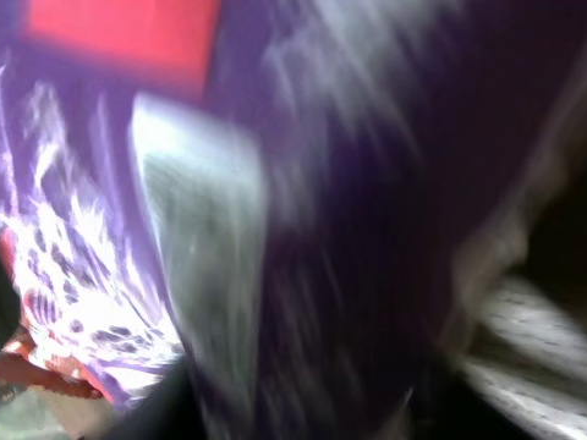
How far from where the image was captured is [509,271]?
0.246ft

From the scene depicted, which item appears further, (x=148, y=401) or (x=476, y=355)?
(x=476, y=355)

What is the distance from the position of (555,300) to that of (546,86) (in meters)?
0.04

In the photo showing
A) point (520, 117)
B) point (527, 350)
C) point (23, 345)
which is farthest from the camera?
point (23, 345)

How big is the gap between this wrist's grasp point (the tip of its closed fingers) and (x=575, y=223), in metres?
0.07

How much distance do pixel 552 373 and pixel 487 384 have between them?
14 millimetres

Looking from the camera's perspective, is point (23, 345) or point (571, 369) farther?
point (23, 345)

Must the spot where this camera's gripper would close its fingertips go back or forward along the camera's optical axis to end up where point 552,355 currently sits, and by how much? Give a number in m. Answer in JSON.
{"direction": "back", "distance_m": 0.019}

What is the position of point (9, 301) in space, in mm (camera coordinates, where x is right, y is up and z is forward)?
(-312, -89, 434)

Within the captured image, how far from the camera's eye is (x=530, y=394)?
0.08 metres

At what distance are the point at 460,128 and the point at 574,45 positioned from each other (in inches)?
0.71

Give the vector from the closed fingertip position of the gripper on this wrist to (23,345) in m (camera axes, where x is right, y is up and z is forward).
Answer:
(-0.118, -0.020, 0.077)

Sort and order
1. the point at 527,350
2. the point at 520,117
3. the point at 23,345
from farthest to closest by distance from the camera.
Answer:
the point at 23,345, the point at 527,350, the point at 520,117

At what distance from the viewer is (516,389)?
0.08 m

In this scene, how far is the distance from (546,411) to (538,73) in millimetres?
67

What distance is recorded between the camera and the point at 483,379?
88 mm

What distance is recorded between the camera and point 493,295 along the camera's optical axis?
79mm

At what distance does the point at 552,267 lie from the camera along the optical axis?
7.1 centimetres

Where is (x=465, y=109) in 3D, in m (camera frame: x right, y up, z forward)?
(0.027, 0.017, 0.062)

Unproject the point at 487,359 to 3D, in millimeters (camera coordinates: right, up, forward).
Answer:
(42, -31, 86)

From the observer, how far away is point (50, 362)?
169mm

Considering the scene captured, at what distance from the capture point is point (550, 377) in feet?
0.26

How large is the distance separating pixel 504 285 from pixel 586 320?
0.047 feet

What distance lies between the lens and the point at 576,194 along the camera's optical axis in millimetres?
64

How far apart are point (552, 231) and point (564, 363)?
2.7 centimetres

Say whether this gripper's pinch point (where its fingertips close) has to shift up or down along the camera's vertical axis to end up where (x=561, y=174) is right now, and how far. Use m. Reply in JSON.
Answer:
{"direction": "up", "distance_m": 0.042}
